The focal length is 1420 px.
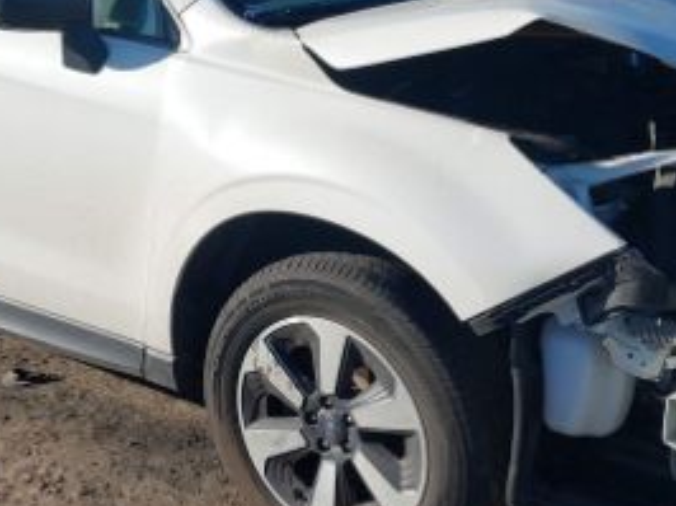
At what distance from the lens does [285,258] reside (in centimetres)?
360

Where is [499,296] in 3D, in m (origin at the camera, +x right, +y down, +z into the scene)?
(0.34, 0.09, 3.07)

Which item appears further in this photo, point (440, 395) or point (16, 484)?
point (16, 484)

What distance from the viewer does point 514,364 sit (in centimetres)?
317

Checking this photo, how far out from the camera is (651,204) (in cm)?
330

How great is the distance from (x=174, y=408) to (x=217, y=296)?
0.89 meters

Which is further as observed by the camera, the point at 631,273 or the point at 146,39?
the point at 146,39

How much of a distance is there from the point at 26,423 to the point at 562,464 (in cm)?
182

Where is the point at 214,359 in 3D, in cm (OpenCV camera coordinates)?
(-31, 27, 360)

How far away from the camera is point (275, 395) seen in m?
3.55

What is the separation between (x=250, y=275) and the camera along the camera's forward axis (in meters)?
3.72

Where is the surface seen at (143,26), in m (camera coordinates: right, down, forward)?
(-0.52, -0.60, 3.74)

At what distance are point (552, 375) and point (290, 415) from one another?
723mm

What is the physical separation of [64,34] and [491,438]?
1.53 metres

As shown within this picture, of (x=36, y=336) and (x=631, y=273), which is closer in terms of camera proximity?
(x=631, y=273)

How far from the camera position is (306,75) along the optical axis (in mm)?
3454

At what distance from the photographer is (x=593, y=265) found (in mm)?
3014

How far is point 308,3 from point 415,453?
4.23 feet

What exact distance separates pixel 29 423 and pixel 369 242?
1535 mm

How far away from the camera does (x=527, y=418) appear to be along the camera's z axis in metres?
3.18

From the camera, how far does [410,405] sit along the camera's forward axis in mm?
3299
